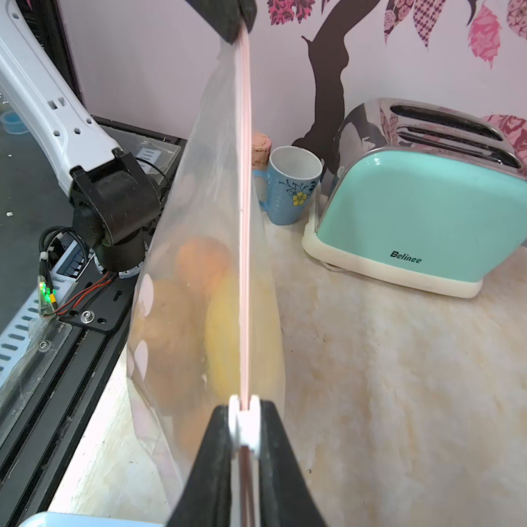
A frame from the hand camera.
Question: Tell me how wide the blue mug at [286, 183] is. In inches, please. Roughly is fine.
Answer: Approximately 3 in.

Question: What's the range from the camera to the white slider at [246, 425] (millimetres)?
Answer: Close to 83 mm.

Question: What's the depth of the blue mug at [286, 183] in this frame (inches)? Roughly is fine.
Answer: Roughly 17 in from the viewpoint.

